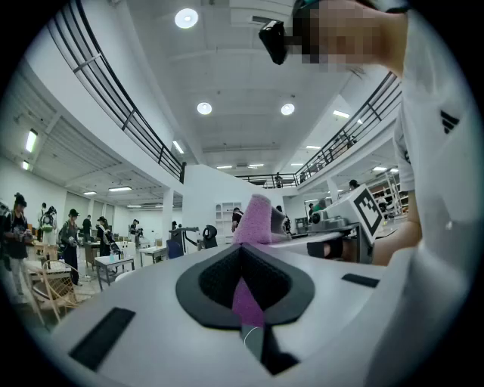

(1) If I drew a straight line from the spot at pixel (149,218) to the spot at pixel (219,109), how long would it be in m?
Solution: 6.03 m
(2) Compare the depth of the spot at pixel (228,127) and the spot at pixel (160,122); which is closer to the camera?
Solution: The spot at pixel (160,122)
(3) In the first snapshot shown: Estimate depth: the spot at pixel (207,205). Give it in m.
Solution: 3.56 m
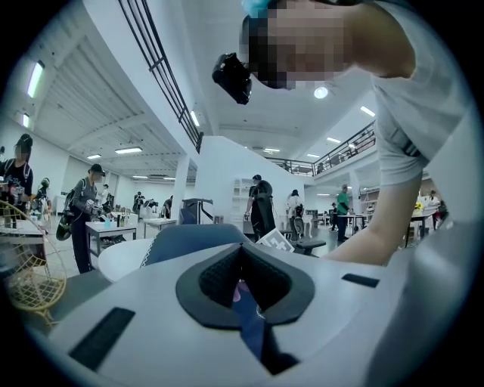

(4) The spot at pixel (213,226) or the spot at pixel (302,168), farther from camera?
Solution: The spot at pixel (302,168)
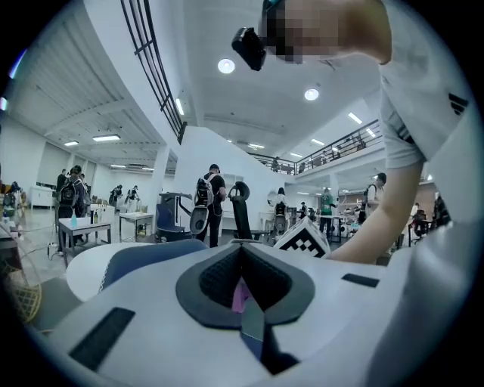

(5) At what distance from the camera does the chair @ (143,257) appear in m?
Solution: 0.17 m
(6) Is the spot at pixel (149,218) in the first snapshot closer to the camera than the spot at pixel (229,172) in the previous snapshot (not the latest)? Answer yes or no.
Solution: No
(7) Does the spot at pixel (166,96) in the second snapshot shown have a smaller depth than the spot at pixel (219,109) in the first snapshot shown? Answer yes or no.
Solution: Yes
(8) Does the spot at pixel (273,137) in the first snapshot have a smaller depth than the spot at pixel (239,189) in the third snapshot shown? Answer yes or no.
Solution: No
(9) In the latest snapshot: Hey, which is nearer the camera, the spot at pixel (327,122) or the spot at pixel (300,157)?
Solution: The spot at pixel (327,122)
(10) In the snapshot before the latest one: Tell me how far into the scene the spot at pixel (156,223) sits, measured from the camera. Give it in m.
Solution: 1.76 m
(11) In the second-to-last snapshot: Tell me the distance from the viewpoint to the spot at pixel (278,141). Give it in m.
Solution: 6.52 m
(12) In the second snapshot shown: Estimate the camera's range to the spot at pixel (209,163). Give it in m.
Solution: 3.39 m
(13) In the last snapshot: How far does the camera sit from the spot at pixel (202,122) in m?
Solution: 5.33 m
